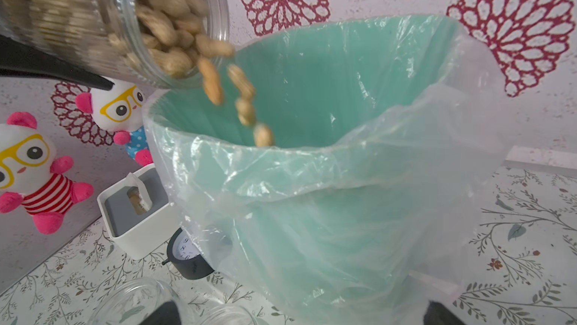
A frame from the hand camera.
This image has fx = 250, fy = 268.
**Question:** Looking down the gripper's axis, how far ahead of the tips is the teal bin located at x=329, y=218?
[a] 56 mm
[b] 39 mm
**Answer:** b

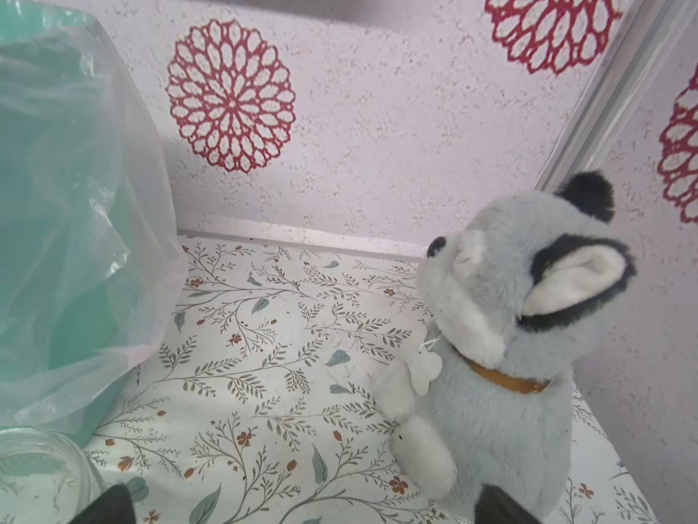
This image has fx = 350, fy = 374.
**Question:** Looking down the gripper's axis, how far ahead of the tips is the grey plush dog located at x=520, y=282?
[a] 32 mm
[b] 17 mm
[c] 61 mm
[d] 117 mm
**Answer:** d

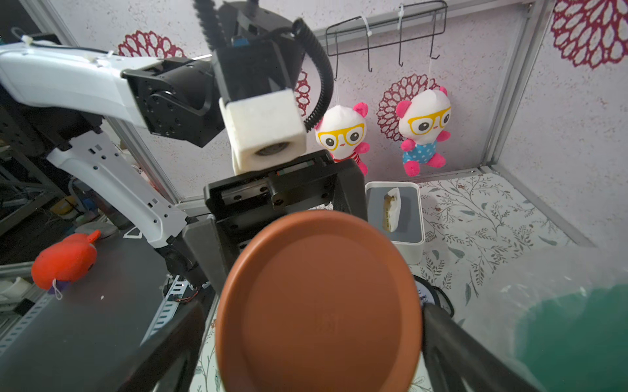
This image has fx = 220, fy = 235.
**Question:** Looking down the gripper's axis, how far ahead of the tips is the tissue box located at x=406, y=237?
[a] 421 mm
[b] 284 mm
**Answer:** b

